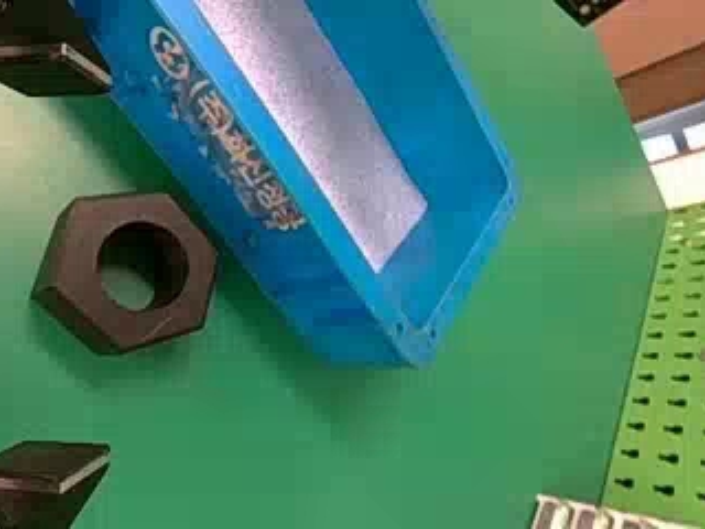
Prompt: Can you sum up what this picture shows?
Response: A robot gripper's dark fingers are near a dark hex nut on a green surface, beside a blue bin with lettering on its side and a green pegboard in the background.

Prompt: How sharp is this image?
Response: It is rather soft and blurry, with fine details smeared.

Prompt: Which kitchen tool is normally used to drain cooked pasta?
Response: A colander

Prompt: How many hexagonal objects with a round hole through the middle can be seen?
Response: Just one

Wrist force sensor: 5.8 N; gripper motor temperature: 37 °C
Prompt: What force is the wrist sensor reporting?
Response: 5.8 N

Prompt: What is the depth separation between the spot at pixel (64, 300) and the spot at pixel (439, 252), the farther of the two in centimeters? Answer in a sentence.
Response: The extra depth of the spot at pixel (439, 252) over the spot at pixel (64, 300) is 17.7 centimeters.

